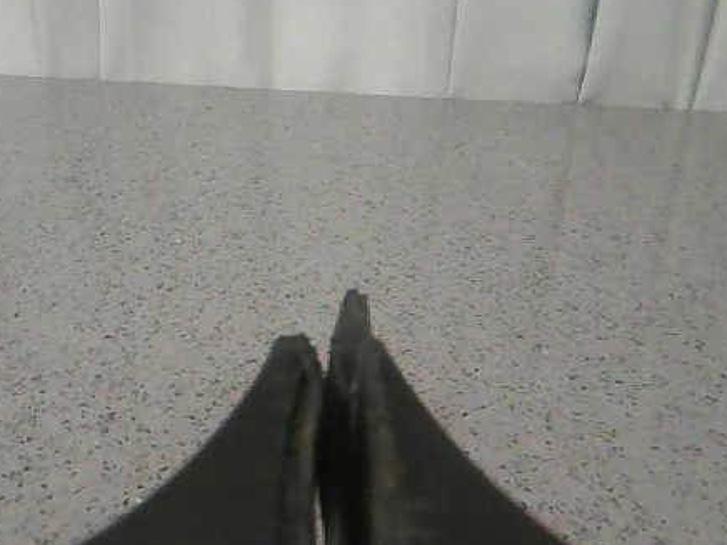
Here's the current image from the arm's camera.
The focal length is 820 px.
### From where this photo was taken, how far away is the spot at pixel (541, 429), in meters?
0.332

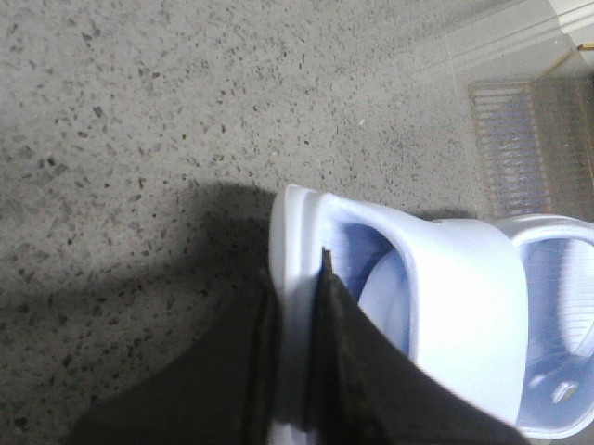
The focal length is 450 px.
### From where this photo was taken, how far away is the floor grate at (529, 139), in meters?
0.545

